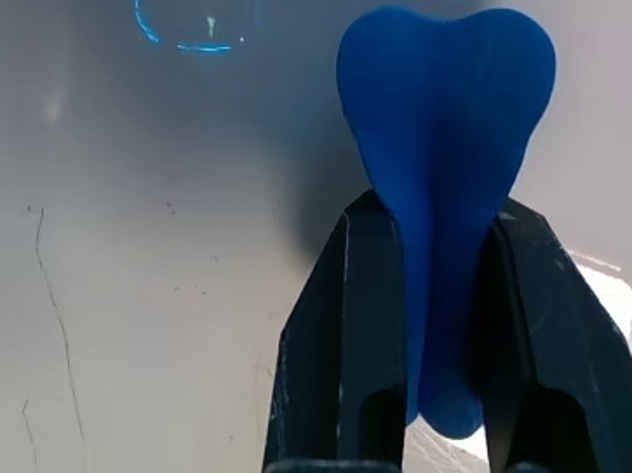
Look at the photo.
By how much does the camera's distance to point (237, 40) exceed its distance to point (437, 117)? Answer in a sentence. It's 2.1 centimeters farther away.
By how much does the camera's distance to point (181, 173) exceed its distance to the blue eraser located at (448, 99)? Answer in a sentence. It's 3.0 centimeters farther away.
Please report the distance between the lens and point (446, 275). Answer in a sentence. It's 10.9 centimeters away.
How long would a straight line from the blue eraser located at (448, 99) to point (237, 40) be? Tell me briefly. About 4.4 centimeters, straight-line.
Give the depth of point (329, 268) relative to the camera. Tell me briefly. Depth: 9.8 centimeters.
